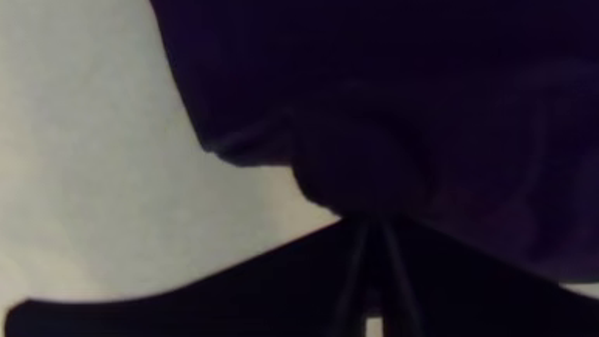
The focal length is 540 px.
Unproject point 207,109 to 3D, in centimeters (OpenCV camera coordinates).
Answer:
(-3.3, -2.1, 19.0)

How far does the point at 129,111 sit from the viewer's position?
0.630 ft

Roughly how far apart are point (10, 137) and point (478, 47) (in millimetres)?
185

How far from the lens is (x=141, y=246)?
22.5cm

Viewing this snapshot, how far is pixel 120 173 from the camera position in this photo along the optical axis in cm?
20.6

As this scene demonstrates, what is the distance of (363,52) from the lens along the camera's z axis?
0.592ft

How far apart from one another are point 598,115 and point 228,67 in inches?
5.77

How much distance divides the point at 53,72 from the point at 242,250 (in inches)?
4.26

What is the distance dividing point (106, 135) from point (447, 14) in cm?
13.4

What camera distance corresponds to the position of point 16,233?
21.7 cm

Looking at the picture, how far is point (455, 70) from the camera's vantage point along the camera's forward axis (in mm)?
184

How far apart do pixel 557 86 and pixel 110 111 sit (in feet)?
0.559

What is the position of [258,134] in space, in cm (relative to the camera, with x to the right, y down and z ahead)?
(-1.5, -1.2, 19.2)

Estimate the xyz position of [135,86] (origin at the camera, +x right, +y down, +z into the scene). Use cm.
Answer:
(-6.0, -2.8, 18.7)

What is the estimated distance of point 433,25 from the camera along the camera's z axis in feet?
0.584

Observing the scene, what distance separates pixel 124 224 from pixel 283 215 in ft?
0.221

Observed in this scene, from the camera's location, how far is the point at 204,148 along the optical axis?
0.656 feet

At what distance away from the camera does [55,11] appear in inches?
6.66
